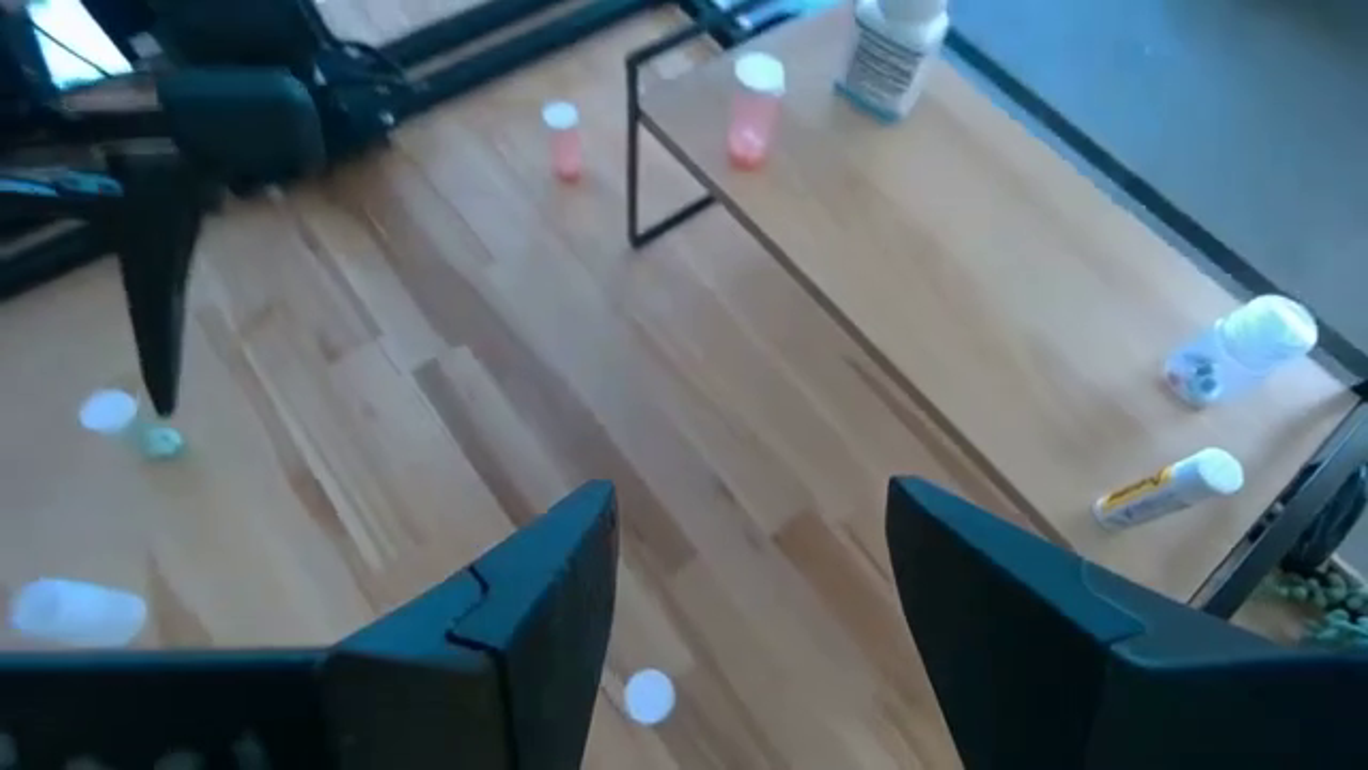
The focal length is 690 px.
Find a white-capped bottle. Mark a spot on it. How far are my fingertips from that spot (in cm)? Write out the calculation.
Where the fingertips would meet: pixel (765, 505), depth ≈ 10.9 cm
White-capped bottle: pixel (900, 54), depth ≈ 39.5 cm
Ahead = object depth - fingertip depth = 39.5 - 10.9 = 28.6 cm
Right of the fingertips ≈ 10.6 cm
Down from the fingertips ≈ -21.0 cm
Straight-line distance = sqrt(ahead^2 + right^2 + down^2) = sqrt(28.6^2 + 10.6^2 + (-21.0)^2) = 37.0 cm
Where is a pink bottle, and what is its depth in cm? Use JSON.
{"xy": [757, 97], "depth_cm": 38.1}
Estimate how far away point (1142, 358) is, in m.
0.377
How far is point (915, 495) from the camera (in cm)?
9.7
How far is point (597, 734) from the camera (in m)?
0.411
